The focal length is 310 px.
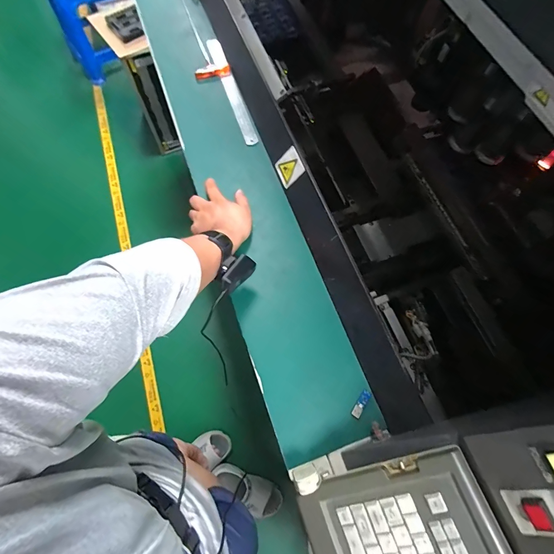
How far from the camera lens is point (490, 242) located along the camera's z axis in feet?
2.205

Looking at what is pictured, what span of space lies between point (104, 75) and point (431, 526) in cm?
262.0

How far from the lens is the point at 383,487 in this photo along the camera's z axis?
0.364 meters

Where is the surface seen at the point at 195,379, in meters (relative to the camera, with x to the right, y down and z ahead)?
(-0.380, 0.479, 1.457)

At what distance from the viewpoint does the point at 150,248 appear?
0.353 m

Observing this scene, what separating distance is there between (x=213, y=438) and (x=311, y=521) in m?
0.981

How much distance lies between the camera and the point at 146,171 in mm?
1789

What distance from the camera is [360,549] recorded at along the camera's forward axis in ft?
1.190

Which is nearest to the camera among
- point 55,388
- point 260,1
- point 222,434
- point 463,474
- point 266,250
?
point 55,388

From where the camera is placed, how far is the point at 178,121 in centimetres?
65.4

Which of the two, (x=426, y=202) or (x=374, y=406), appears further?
(x=426, y=202)

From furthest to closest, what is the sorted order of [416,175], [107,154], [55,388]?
1. [107,154]
2. [416,175]
3. [55,388]

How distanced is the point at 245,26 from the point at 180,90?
224mm

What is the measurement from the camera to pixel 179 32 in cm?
78.0

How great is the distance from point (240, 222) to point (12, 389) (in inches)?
15.85

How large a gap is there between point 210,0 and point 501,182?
0.825m

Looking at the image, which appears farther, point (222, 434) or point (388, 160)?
point (222, 434)

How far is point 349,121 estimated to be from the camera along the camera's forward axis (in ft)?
3.004

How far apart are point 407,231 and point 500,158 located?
9.34 inches

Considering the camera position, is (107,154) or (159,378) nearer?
(159,378)

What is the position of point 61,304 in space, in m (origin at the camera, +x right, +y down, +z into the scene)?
(-0.170, 0.022, 0.247)

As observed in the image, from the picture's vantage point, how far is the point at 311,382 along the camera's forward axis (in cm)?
50.3

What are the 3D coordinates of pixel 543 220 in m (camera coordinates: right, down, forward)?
(0.505, -0.106, 0.592)
